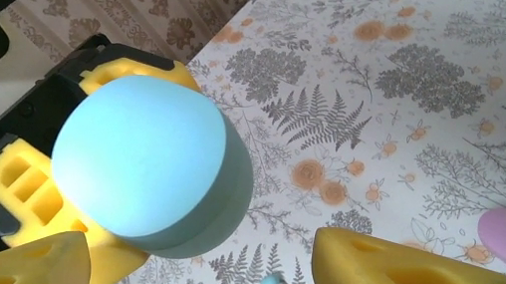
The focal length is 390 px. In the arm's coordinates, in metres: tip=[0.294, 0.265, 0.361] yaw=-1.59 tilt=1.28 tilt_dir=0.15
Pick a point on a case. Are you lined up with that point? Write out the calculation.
Case: at (143, 159)
Where the gripper would land if it went straight down: (201, 247)
Offset right in the picture ≈ -0.003 m
Offset up in the picture ≈ 0.014 m
Picture right, in the arm's axes = (cos(yaw), sin(yaw)) = (cos(-1.59), sin(-1.59)) = (-0.019, -1.000)
Picture up, in the arm's axes = (-sin(yaw), cos(yaw)) = (1.000, -0.019)
Move = offset right · picture right + offset up · picture up = -0.003 · (-0.019, -1.000) + 0.014 · (1.000, -0.019) = (0.014, 0.003) m
New position = tip + move = (0.294, 0.265) + (0.014, 0.003) = (0.308, 0.268) m
Length of the move = √(0.014² + 0.003²) = 0.014 m
Lined up (within 0.02 m)? 0.014 < 0.02, so yes
